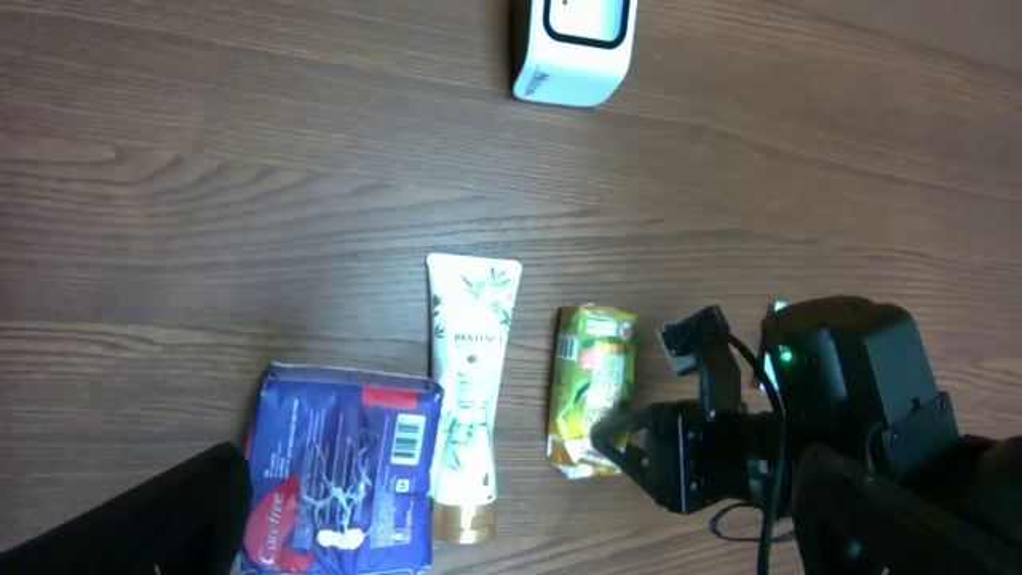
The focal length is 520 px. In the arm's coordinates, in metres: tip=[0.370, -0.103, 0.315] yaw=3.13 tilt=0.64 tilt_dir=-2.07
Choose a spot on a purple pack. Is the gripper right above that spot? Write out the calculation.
Purple pack: at (345, 489)
Going straight down, the gripper lands at: (376, 375)
Error right in the picture ≈ -0.018 m
Error up in the picture ≈ -0.071 m
Picture right, in the arm's axes = (cos(yaw), sin(yaw)) = (cos(3.13), sin(3.13)) = (-1.000, 0.012)
Picture up, in the arm's axes = (-sin(yaw), cos(yaw)) = (-0.012, -1.000)
Move = error right × picture right + error up × picture up = -0.018 × (-1.000, 0.012) + (-0.071) × (-0.012, -1.000) = (0.019, 0.071) m
New position = tip + move = (0.370, -0.103) + (0.019, 0.071) = (0.389, -0.032) m
Distance to move = √(0.019² + 0.071²) = 0.073 m
Lined up (within 0.02 m)? 0.073 ≥ 0.02, so no
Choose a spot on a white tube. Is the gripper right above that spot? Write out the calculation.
White tube: at (468, 392)
Going straight down, the gripper lands at: (376, 375)
Error right in the picture ≈ 0.066 m
Error up in the picture ≈ -0.012 m
Picture right, in the arm's axes = (cos(yaw), sin(yaw)) = (cos(3.13), sin(3.13)) = (-1.000, 0.012)
Picture up, in the arm's axes = (-sin(yaw), cos(yaw)) = (-0.012, -1.000)
Move = error right × picture right + error up × picture up = 0.066 × (-1.000, 0.012) + (-0.012) × (-0.012, -1.000) = (-0.066, 0.013) m
New position = tip + move = (0.370, -0.103) + (-0.066, 0.013) = (0.304, -0.090) m
Distance to move = √((-0.066)² + 0.013²) = 0.067 m
Lined up (within 0.02 m)? 0.067 ≥ 0.02, so no
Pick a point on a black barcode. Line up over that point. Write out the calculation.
Black barcode: at (412, 443)
Going straight down, the gripper lands at: (376, 375)
Error right in the picture ≈ 0.025 m
Error up in the picture ≈ -0.045 m
Picture right, in the arm's axes = (cos(yaw), sin(yaw)) = (cos(3.13), sin(3.13)) = (-1.000, 0.012)
Picture up, in the arm's axes = (-sin(yaw), cos(yaw)) = (-0.012, -1.000)
Move = error right × picture right + error up × picture up = 0.025 × (-1.000, 0.012) + (-0.045) × (-0.012, -1.000) = (-0.024, 0.045) m
New position = tip + move = (0.370, -0.103) + (-0.024, 0.045) = (0.346, -0.058) m
Distance to move = √((-0.024)² + 0.045²) = 0.051 m
Lined up before the move (within 0.02 m)? 0.051 ≥ 0.02, so no
